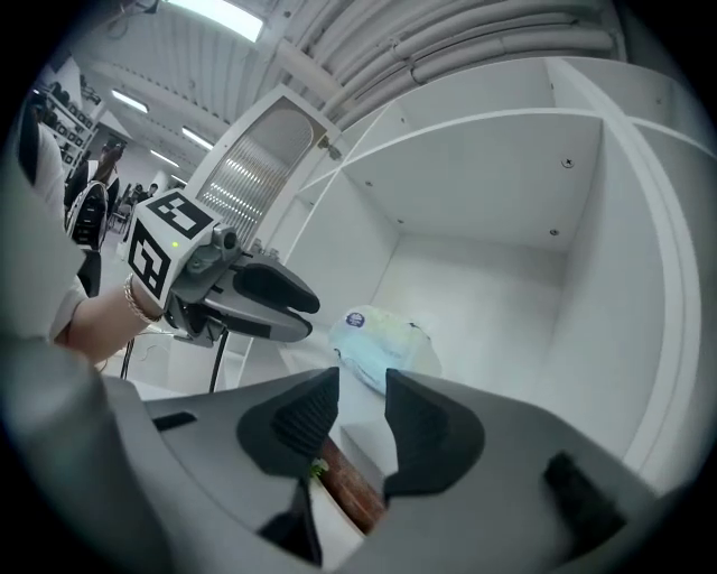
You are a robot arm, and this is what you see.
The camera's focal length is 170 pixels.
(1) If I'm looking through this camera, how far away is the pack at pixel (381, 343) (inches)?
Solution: I'd estimate 7.1 inches.
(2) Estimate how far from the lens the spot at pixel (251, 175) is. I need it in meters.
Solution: Approximately 0.413 meters.
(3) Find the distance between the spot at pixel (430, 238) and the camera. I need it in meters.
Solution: It's about 0.390 meters away.
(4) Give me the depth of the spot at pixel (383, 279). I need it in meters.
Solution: Approximately 0.448 meters.
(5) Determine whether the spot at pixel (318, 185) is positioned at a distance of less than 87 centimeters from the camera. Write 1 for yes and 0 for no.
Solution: 1
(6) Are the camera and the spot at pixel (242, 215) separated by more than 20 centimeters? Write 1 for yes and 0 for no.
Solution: 1
